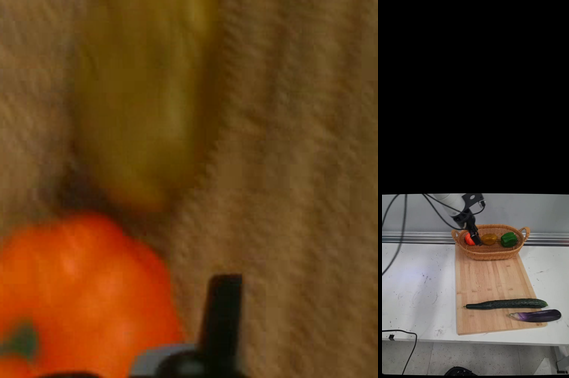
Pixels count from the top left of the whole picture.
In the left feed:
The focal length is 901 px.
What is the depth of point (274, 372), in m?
0.330
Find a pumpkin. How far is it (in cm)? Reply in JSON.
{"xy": [58, 322], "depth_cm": 29.8}
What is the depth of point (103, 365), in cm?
29.3
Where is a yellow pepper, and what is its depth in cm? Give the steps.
Pixel: (144, 81)
Edges: (70, 73), (208, 85)
Span in pixels = √((208 - 70)² + (85 - 73)²) = 139 px
Actual span ≈ 5.0 cm
Distance = focal length × actual span / span in pixels = 901 × 5.0 / 139 = 32.4 cm
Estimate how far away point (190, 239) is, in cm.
34.8
